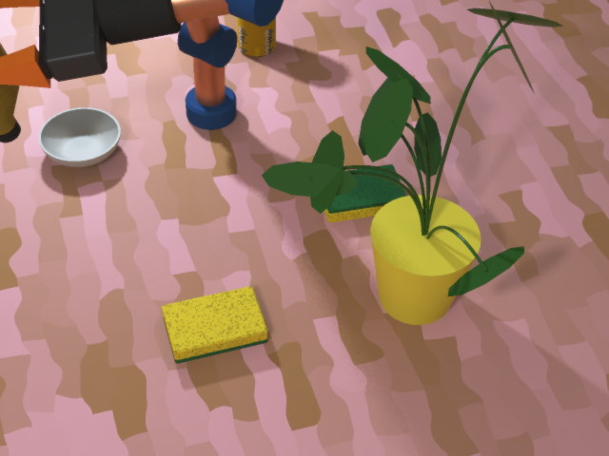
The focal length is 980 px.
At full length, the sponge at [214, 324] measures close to 0.11 m.
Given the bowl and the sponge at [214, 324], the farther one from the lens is the bowl.
